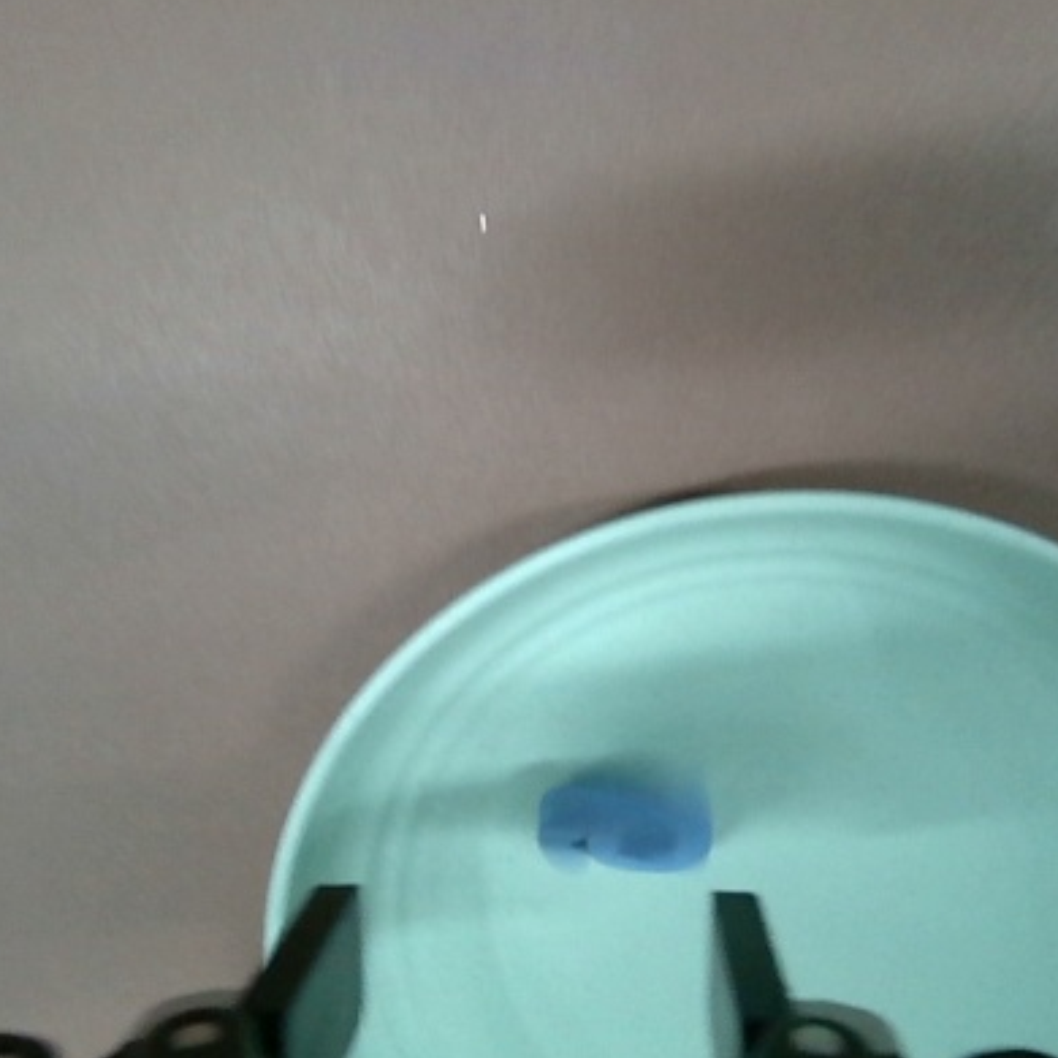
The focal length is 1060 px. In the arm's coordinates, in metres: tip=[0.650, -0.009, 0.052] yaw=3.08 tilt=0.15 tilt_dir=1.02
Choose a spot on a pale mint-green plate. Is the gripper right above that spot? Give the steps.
Pale mint-green plate: at (1010, 809)
Where the gripper would land: (563, 840)
Offset right in the picture ≈ 0.088 m
Offset up in the picture ≈ 0.003 m
Picture right, in the arm's axes = (cos(yaw), sin(yaw)) = (cos(3.08), sin(3.08)) = (-0.998, 0.062)
Picture up, in the arm's axes = (-sin(yaw), cos(yaw)) = (-0.062, -0.998)
Move = offset right × picture right + offset up × picture up = 0.088 × (-0.998, 0.062) + 0.003 × (-0.062, -0.998) = (-0.088, 0.002) m
New position = tip + move = (0.650, -0.009) + (-0.088, 0.002) = (0.562, -0.007) m
Distance to move = √((-0.088)² + 0.002²) = 0.088 m
Lined up (within 0.02 m)? 0.088 ≥ 0.02, so no
